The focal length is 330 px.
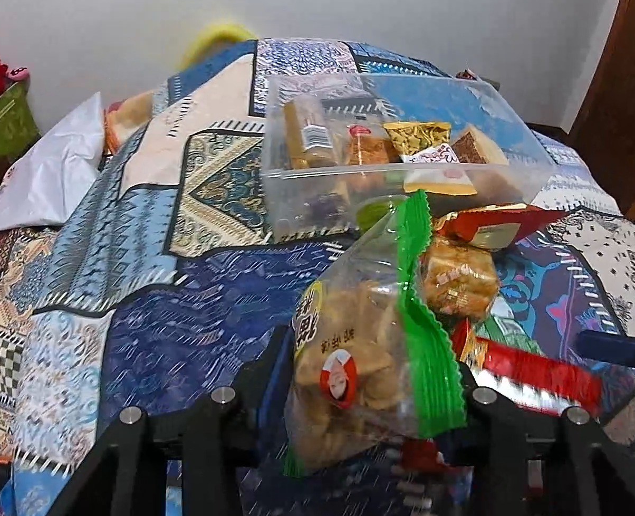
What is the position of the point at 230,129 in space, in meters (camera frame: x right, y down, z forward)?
(-0.110, -0.156, 0.368)

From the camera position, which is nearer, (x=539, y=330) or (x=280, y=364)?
(x=280, y=364)

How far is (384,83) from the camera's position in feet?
1.063

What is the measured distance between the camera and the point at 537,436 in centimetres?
5.6

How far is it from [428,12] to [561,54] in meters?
0.963

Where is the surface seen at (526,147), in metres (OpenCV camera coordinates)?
(0.206, -0.111, 0.261)

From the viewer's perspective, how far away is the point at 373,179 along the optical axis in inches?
8.86

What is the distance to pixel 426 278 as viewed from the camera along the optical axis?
0.183 metres

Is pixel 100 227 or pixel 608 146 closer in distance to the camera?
pixel 100 227

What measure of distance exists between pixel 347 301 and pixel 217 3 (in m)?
1.366

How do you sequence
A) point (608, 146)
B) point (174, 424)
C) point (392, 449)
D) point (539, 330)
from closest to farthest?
point (174, 424) < point (392, 449) < point (539, 330) < point (608, 146)

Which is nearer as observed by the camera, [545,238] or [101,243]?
[545,238]

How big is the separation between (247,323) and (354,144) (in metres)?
0.180

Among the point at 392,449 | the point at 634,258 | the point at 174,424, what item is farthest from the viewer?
the point at 634,258

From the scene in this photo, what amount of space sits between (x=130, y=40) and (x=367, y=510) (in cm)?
152.9

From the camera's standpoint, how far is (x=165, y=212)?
0.300m

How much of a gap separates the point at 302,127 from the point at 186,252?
148mm

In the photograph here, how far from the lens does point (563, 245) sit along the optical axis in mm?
241

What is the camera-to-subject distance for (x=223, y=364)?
0.644ft

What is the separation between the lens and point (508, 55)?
125.4 cm

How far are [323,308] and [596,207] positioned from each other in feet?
1.351

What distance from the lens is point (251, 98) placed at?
397mm

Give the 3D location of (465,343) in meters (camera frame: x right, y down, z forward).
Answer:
(0.079, 0.047, 0.158)
